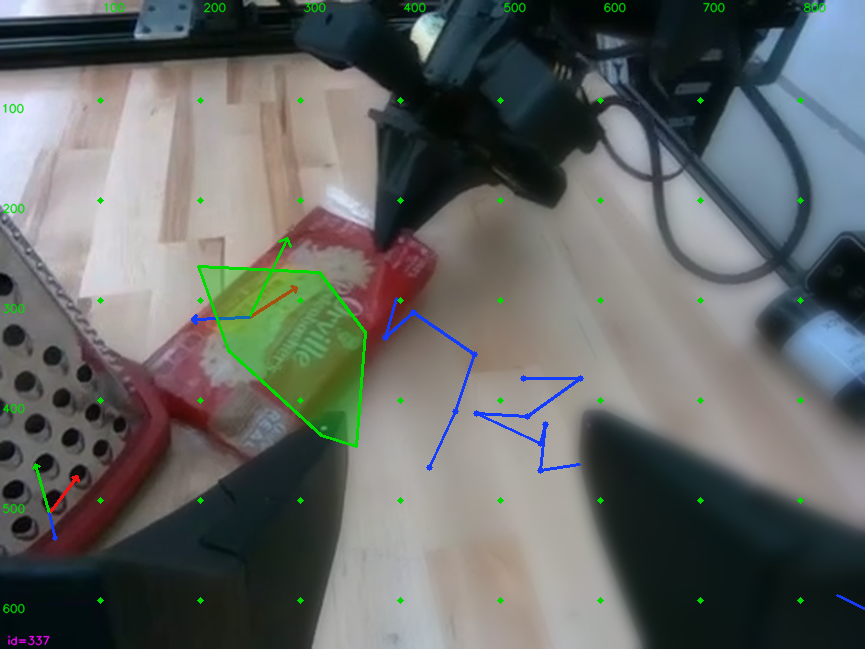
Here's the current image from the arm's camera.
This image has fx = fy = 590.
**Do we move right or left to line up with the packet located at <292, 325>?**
left

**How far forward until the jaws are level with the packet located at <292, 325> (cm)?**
19.6 cm

